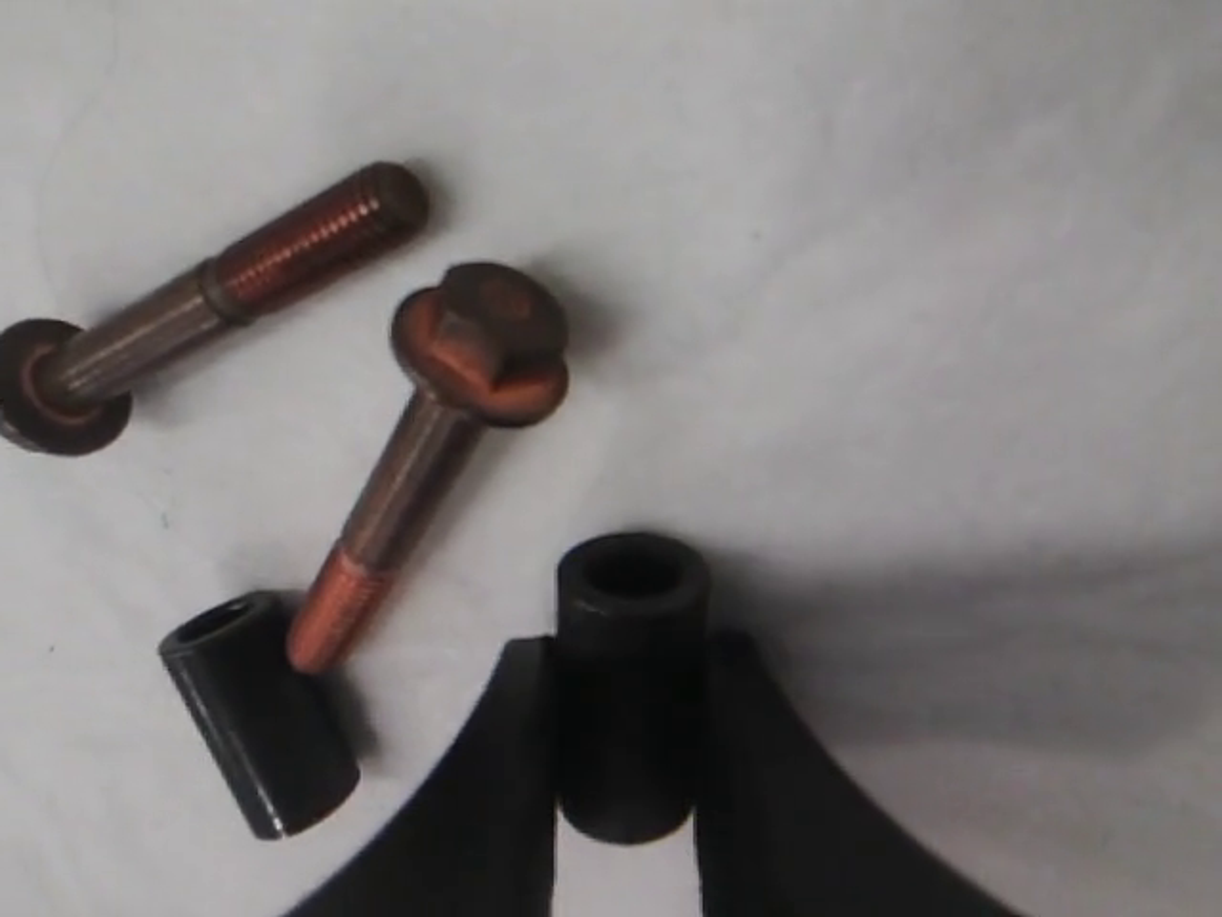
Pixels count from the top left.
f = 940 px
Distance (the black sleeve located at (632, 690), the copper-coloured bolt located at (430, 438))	3.4 cm
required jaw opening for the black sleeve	1.6 cm
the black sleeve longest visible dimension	3.5 cm
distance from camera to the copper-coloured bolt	10.1 cm
